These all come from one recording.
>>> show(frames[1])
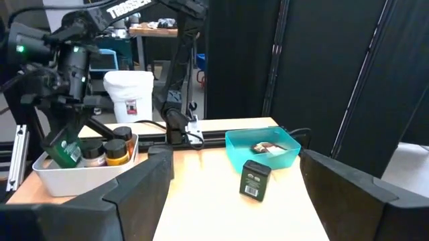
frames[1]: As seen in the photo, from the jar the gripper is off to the right.
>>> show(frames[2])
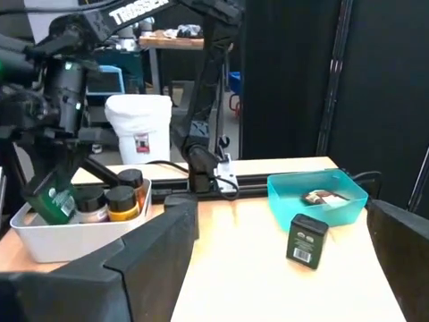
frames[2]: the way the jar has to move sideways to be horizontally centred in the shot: right.
